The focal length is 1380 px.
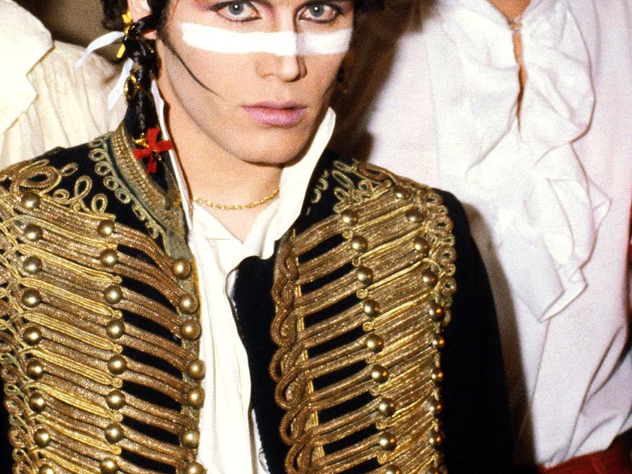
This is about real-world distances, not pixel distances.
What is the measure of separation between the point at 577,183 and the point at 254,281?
84 cm

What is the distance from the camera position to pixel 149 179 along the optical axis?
66.4 inches

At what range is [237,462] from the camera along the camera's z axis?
5.54 feet

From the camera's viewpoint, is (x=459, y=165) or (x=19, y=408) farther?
(x=459, y=165)

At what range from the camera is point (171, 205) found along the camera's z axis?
5.51ft

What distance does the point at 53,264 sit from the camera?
1.63 m

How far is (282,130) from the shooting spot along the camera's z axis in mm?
1642

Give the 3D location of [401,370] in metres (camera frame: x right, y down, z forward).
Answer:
(0.11, 0.16, 1.74)

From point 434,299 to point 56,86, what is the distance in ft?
2.73

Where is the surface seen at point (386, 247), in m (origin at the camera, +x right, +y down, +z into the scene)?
(0.09, 0.01, 1.77)

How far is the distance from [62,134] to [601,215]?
915 millimetres

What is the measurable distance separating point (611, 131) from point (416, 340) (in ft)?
2.78

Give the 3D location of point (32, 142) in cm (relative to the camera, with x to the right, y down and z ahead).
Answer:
(-46, -15, 219)

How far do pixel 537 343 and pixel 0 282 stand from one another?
1.08m

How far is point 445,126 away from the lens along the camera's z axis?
2.40 metres

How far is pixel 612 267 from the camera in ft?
7.82

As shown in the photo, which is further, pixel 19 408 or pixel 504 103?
pixel 504 103

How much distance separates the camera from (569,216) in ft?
7.63

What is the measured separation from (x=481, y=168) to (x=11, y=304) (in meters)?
1.03

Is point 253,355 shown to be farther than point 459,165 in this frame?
No

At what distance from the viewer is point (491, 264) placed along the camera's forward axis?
2376 millimetres
